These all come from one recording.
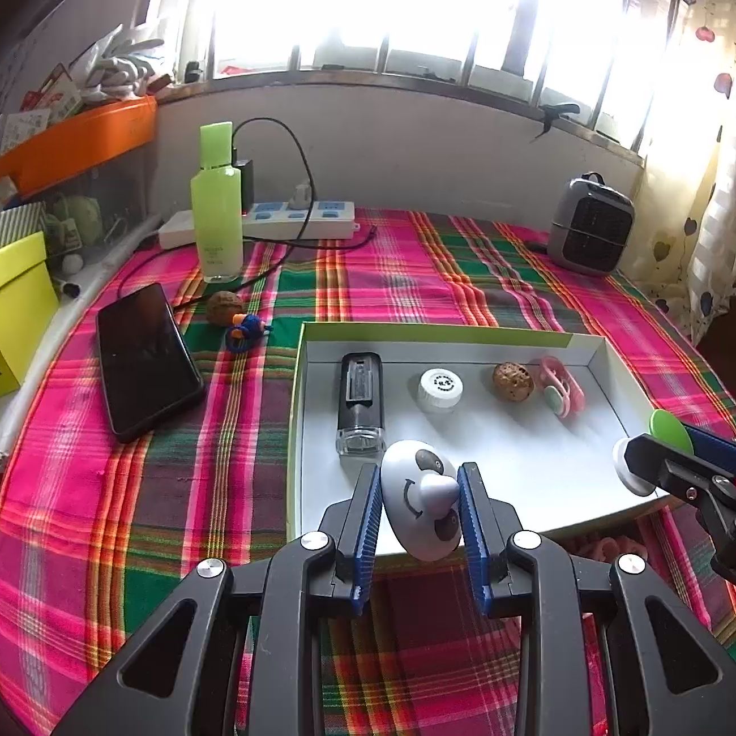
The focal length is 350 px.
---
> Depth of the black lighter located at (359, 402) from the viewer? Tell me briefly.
That's 19.0cm.
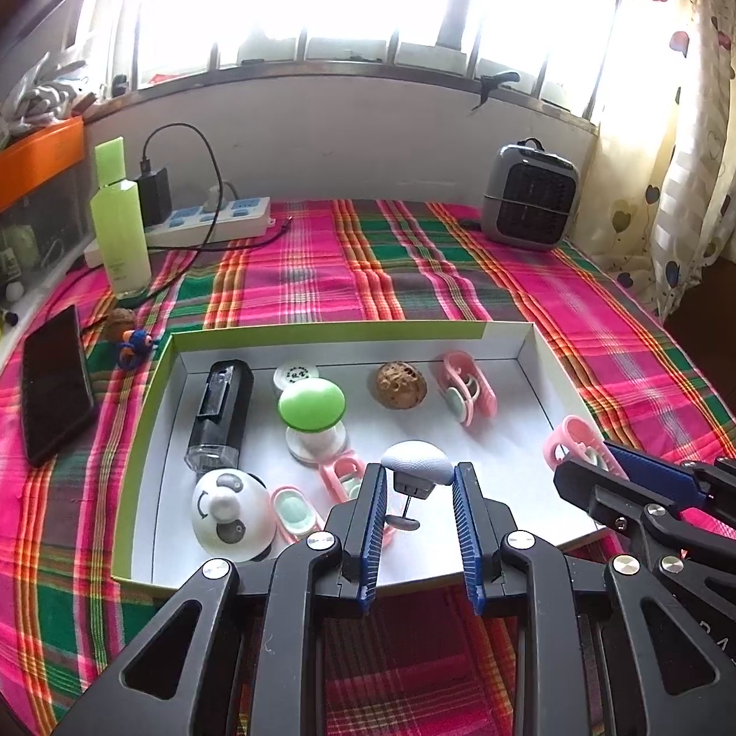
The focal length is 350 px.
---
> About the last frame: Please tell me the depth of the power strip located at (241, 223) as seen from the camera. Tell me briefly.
Looks like 32.2cm.
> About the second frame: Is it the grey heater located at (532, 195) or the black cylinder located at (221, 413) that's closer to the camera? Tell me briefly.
That's the black cylinder.
